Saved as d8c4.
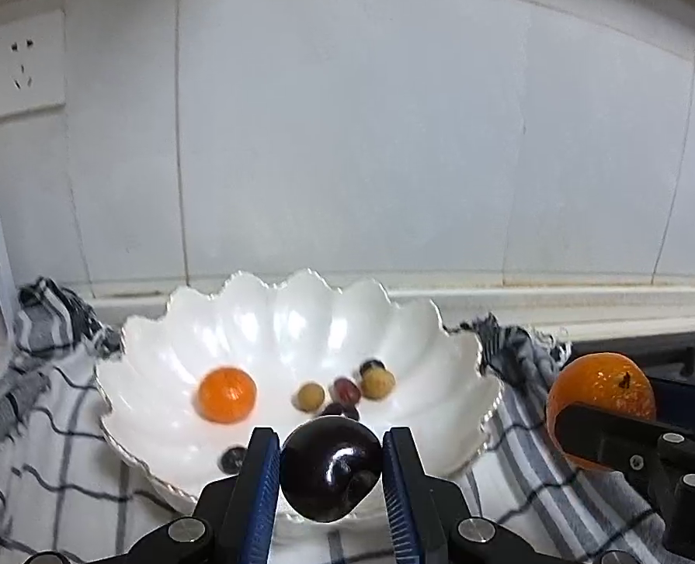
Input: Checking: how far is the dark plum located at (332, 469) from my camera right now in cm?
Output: About 11.0 cm
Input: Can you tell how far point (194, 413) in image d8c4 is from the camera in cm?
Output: About 34.4 cm
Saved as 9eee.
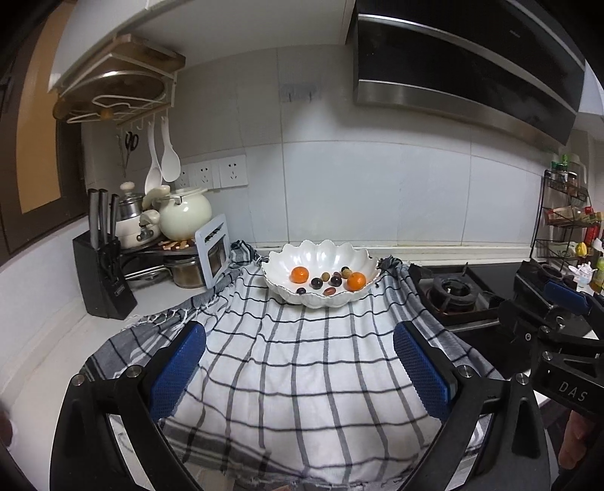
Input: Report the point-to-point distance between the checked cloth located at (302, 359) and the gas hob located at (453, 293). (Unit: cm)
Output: About 36.0 cm
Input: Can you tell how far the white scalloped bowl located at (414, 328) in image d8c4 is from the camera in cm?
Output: About 41.5 cm
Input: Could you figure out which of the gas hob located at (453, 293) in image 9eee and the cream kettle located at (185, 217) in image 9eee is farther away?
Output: The cream kettle
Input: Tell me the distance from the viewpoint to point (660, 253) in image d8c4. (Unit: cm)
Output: About 54.8 cm
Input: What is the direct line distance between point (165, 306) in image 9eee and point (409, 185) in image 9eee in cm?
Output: About 75.1 cm
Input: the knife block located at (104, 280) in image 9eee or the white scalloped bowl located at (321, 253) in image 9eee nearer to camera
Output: The knife block
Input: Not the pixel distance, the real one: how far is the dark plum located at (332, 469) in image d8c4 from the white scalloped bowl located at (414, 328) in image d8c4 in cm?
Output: About 31.2 cm
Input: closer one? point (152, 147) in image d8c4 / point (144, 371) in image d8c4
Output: Point (144, 371) in image d8c4
